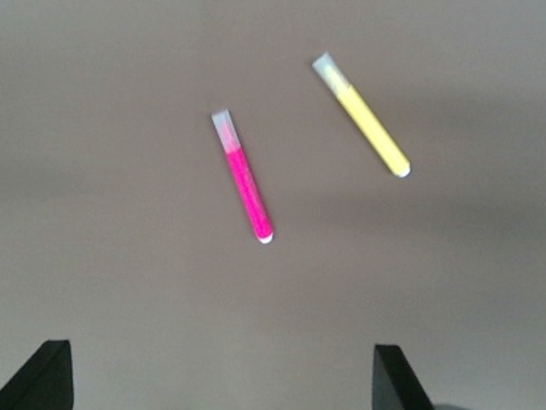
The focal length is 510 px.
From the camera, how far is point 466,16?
0.41 m

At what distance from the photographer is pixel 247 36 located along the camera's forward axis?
1.378 ft

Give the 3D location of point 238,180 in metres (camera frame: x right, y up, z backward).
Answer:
(-0.032, 0.023, -0.471)

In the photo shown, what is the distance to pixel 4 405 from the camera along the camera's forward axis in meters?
0.12

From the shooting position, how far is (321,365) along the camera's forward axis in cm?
56.7

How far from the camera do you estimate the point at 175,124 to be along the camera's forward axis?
1.483 ft

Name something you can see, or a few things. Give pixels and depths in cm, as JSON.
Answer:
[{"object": "magenta pen", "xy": [245, 176], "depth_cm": 47.0}]

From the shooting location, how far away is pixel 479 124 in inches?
17.83

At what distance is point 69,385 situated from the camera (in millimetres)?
155

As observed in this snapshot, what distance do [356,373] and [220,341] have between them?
15.3 cm

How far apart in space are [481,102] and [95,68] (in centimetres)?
33.7

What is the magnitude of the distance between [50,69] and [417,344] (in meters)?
0.45

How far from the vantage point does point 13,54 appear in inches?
16.74

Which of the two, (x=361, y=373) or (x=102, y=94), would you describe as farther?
(x=361, y=373)

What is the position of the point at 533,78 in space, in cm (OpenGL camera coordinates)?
(22.4, 10.9, -43.6)

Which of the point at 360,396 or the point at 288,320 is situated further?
the point at 360,396

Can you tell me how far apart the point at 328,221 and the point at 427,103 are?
141mm

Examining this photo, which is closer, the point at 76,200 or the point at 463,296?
the point at 76,200
